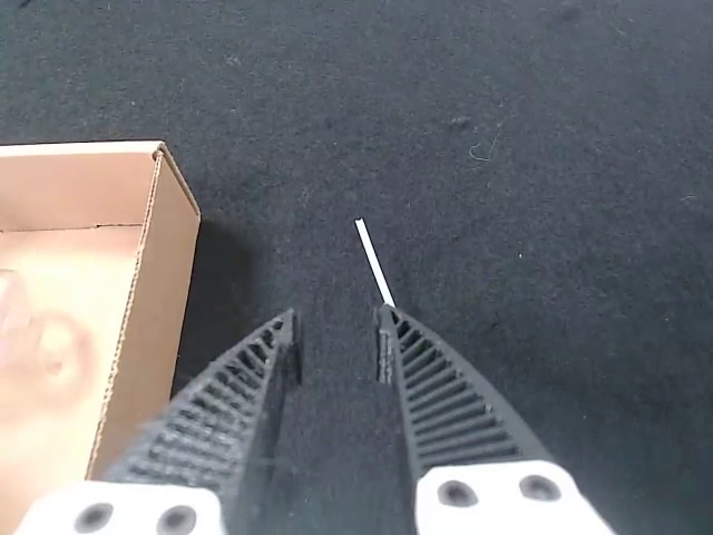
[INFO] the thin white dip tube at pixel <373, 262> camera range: 22.8 cm
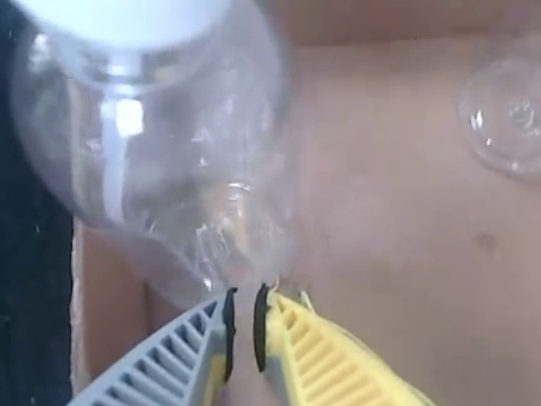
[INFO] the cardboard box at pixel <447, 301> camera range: 17.1 cm
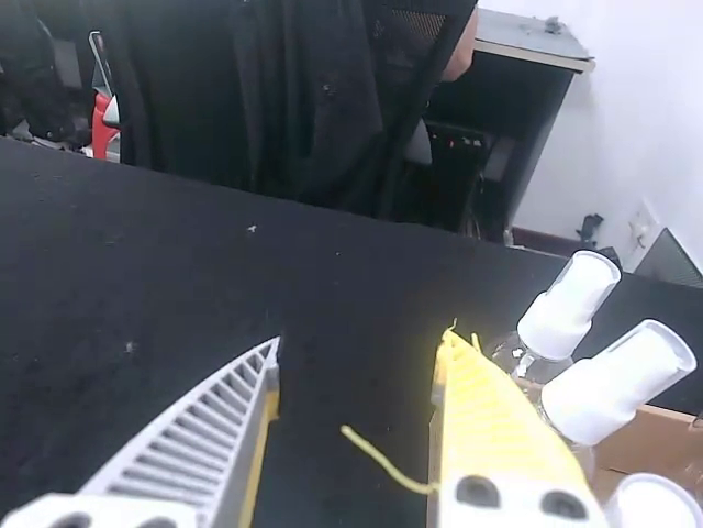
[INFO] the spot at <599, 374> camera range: 16.2 cm
